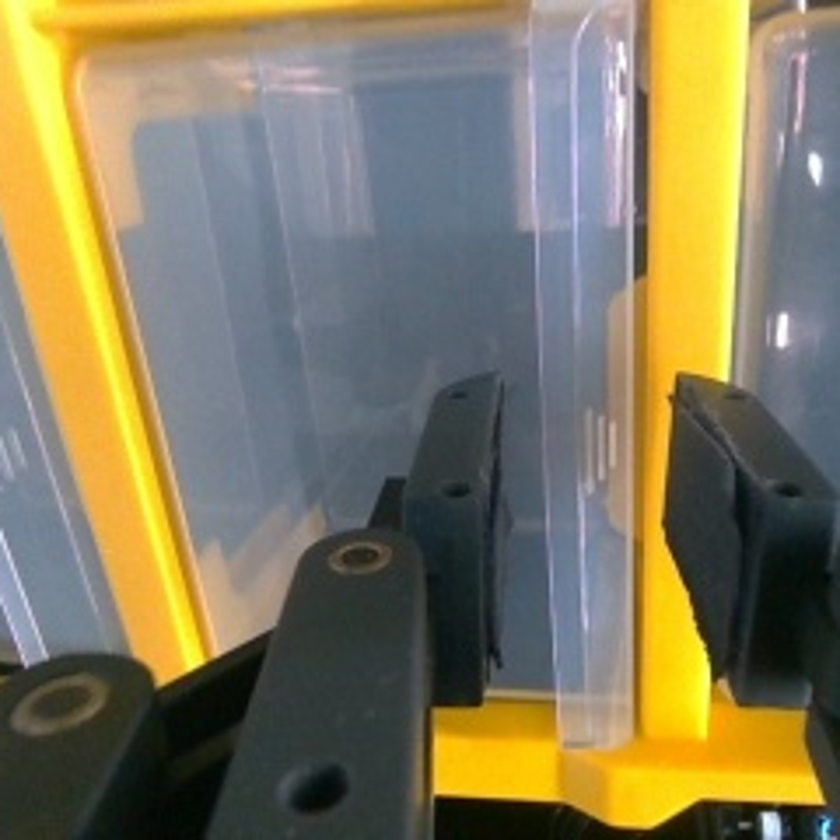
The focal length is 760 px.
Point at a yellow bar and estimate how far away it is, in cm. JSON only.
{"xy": [684, 246], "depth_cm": 10.3}
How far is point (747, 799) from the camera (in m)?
0.13
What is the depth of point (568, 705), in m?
0.13
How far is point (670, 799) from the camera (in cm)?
13.5
